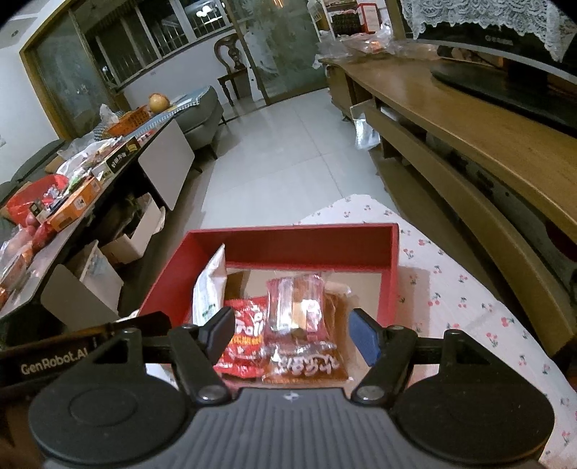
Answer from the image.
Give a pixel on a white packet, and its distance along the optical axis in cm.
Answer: (209, 289), 31 cm
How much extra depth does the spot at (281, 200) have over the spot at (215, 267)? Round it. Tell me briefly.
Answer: The spot at (281, 200) is farther by 68 cm.
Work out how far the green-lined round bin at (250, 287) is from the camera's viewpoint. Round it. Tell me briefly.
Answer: I can't tell, because I don't see any green-lined round bin.
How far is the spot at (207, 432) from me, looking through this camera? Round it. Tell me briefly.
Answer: The spot at (207, 432) sits about 4 cm away.
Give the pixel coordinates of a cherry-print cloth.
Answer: (465, 289)
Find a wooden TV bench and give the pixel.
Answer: (469, 137)
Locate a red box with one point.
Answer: (289, 236)
